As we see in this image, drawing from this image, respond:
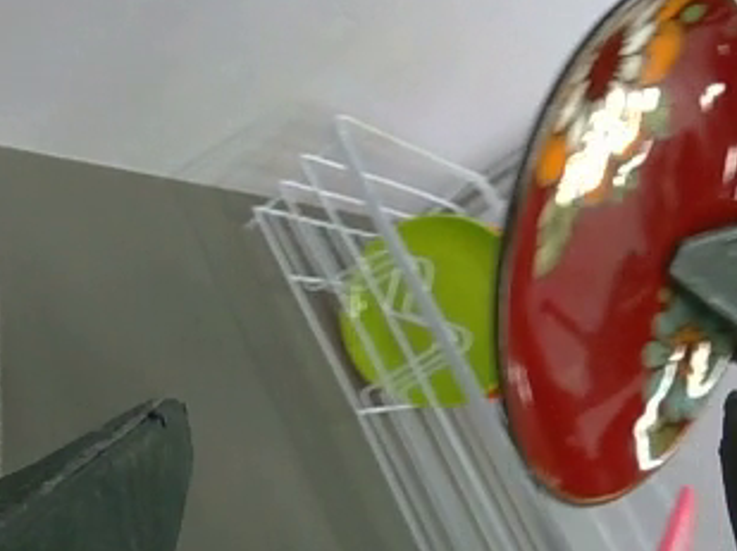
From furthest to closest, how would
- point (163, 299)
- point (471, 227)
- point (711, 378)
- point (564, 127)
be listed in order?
point (471, 227) > point (163, 299) > point (711, 378) > point (564, 127)

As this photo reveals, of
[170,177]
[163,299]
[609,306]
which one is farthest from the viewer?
[170,177]

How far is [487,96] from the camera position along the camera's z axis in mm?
812

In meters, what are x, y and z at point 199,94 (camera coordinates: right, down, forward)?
(-0.104, -0.112, 0.590)

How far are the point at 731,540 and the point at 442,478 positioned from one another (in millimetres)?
348

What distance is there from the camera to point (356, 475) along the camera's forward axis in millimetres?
636

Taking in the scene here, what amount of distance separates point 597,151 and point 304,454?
0.39 m

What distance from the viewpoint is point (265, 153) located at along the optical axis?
0.70 metres

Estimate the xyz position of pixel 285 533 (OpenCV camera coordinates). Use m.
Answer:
(-0.048, 0.150, 0.543)

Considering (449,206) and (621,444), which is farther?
(449,206)

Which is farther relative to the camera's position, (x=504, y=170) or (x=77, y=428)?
(x=504, y=170)

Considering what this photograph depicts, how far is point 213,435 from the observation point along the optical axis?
540mm

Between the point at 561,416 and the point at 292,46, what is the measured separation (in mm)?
394

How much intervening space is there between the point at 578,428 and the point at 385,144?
1.776 ft

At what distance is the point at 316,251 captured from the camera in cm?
76.9

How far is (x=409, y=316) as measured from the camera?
677 millimetres

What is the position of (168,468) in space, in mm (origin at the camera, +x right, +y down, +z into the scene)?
(-30, 29, 142)

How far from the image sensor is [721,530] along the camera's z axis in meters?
0.89

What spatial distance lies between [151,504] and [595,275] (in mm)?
168

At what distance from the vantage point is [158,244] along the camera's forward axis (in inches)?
23.82

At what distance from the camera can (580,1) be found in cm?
73.0

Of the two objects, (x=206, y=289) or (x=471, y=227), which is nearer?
(x=206, y=289)

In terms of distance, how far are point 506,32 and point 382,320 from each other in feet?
0.80
